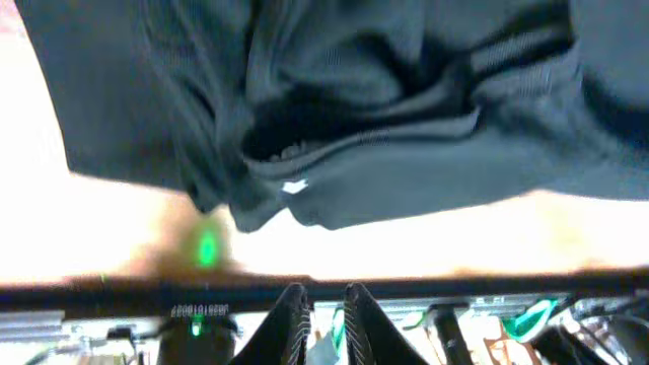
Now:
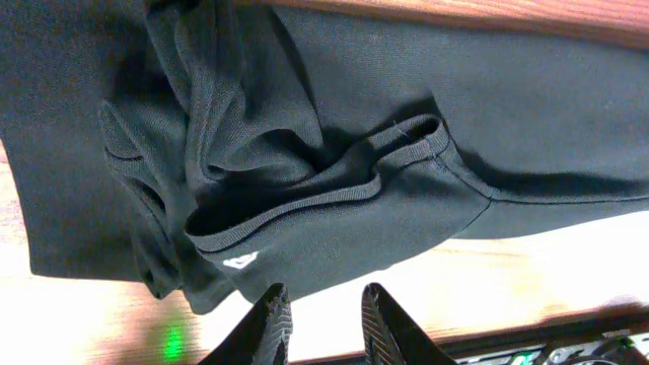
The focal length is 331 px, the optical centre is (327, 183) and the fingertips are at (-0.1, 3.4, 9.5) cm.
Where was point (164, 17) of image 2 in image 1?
out of view
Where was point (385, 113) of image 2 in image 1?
[500, 20]
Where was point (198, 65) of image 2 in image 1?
out of view
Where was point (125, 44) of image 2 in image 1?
out of view
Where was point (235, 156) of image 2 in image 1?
[312, 61]
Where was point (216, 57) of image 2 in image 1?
out of view
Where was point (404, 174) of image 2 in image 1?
[504, 110]
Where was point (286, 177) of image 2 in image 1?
[368, 97]
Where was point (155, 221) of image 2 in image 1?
[202, 129]
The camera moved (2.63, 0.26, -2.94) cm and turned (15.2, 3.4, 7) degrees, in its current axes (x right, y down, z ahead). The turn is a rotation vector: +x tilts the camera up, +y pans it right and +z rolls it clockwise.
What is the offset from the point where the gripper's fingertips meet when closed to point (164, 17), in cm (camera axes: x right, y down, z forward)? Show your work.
Match in image 1: out of view, so can't triangulate
Depth ≈ 13.4 cm
Right of the camera = (x - centre x) × depth / focal length = (164 - 327) × 13.4 / 331 = -6.6 cm
Down from the camera = (y - centre y) × depth / focal length = (17 - 183) × 13.4 / 331 = -6.7 cm
From the fingertips = (right, down, depth) - fingertips = (-6.6, -6.7, 13.4) - (-0.1, 3.4, 9.5) = (-6.5, -10.1, 3.9) cm
Would closing now pinch that exact spot? no
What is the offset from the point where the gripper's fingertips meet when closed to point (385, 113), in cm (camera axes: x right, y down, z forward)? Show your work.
Match in image 1: (500, 20)
Lens distortion: small
With the camera's turn undone = (500, 20) rotated by (-15.2, -3.4, -7) degrees = (448, 105)
Disparity in x = 448 - 385 = 63 px
Pixels from centre = 448 - 327 = 121 px
Depth = (focal length × move right - pixels from centre × move ahead) / disparity = (331 × 2.63 - 121 × (-2.94)) / 63 = (870.53 - (-355.74)) / 63 = 1226.27 / 63 = 19.5 cm
Right of the camera = (x - centre x) × depth / focal length = (385 - 327) × 19.5 / 331 = 3.4 cm
Down from the camera = (y - centre y) × depth / focal length = (113 - 183) × 19.5 / 331 = -4.1 cm
From the fingertips = (right, down, depth) - fingertips = (3.4, -4.1, 19.5) - (-0.1, 3.4, 9.5) = (3.5, -7.5, 10.0) cm
Would closing now pinch that exact spot? no
